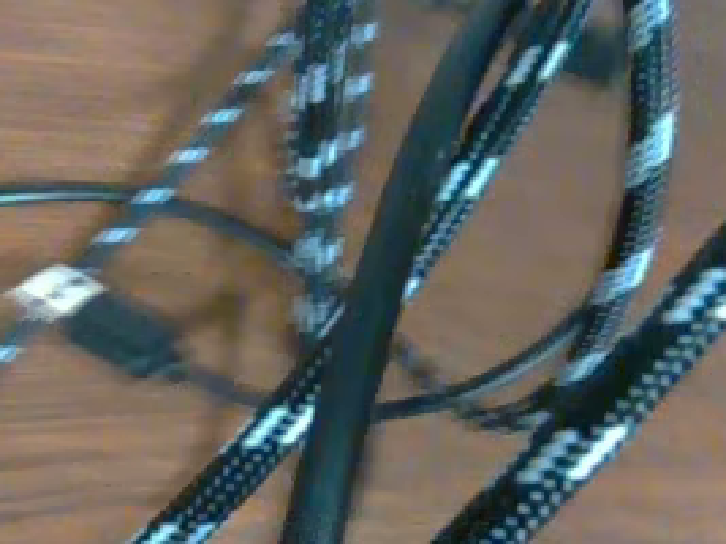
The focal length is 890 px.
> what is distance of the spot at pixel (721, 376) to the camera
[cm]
About 21.8 centimeters
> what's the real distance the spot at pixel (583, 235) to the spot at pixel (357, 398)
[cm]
About 15.0 centimeters
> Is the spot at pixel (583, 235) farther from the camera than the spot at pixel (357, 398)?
Yes
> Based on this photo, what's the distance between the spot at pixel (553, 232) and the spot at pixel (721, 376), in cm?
About 5.3 centimeters
